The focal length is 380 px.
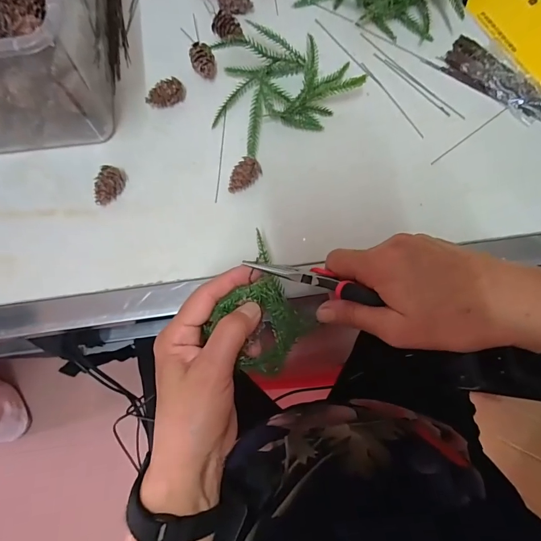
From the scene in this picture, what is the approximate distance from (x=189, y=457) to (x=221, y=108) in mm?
305

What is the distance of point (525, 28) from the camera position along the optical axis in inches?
15.32

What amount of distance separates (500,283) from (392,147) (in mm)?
200

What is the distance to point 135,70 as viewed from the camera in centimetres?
38.2

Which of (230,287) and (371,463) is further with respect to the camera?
(371,463)

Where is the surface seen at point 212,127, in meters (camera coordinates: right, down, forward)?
(-0.057, -0.140, 0.369)

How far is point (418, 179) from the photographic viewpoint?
1.184 feet

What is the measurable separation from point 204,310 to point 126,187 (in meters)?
0.17

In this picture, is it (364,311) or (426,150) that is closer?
(364,311)

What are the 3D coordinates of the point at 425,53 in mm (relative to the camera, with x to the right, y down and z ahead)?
(159, -222, 387)

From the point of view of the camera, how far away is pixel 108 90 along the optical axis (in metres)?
0.37

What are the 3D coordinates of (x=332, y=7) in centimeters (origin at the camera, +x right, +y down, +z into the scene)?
(6.5, -27.6, 39.6)

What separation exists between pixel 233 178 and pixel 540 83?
0.31m

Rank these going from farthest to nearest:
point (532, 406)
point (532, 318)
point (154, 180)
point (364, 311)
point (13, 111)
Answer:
point (532, 406) > point (154, 180) > point (13, 111) > point (364, 311) > point (532, 318)

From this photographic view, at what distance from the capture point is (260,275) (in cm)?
27.3

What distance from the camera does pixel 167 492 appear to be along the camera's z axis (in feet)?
0.75

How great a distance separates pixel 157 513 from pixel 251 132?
314mm

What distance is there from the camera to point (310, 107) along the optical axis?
1.215 ft

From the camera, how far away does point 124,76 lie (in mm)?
381

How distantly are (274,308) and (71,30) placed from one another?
1.122 feet

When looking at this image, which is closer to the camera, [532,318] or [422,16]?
[532,318]

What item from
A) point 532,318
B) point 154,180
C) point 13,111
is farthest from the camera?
point 154,180

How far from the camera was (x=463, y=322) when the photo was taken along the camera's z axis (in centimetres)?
20.8
